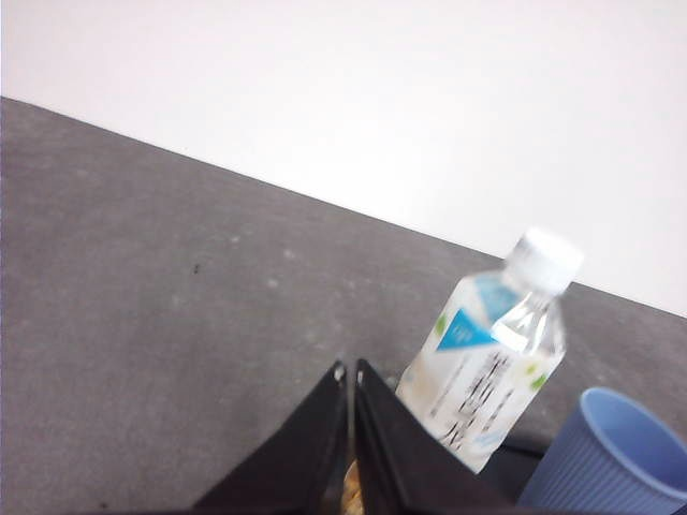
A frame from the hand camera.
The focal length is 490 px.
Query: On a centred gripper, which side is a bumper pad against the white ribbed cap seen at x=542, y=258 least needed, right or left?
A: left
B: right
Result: A: left
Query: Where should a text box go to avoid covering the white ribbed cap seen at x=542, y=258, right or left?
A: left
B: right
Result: A: left
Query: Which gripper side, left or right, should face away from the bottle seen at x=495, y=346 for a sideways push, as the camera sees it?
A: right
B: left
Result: B: left
